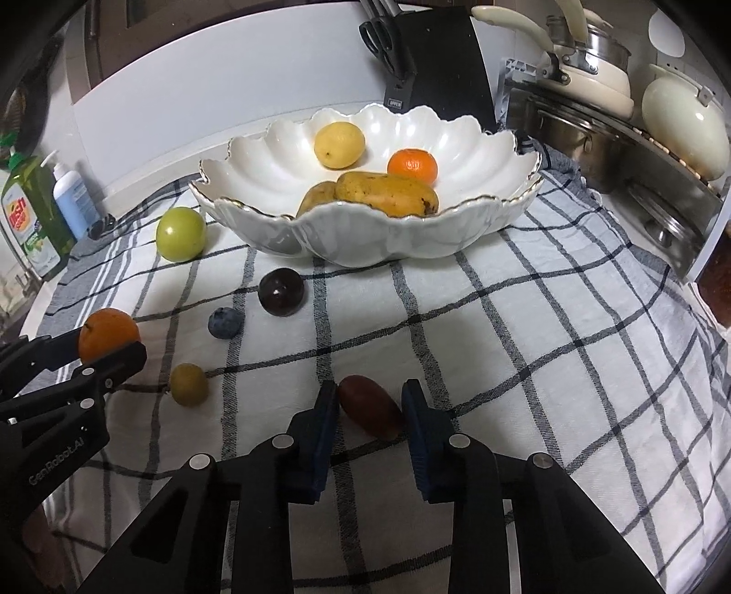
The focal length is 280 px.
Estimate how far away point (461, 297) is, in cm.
17.2
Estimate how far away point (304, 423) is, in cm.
8.6
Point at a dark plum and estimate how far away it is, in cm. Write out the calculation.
Location: (280, 291)
Endpoints: (260, 303), (304, 281)
Size in pixels = sqrt((304 - 260)^2 + (303 - 281)^2) = 49 px
Real size ≈ 3.0 cm
Distance = focal length * real size / size in pixels = 280 * 3.0 / 49 = 17.1 cm
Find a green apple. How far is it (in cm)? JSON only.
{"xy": [181, 233], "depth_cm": 18.5}
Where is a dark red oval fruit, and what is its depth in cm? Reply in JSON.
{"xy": [371, 405], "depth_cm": 11.4}
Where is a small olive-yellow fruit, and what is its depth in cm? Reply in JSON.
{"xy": [188, 384], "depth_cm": 12.1}
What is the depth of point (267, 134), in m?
0.256
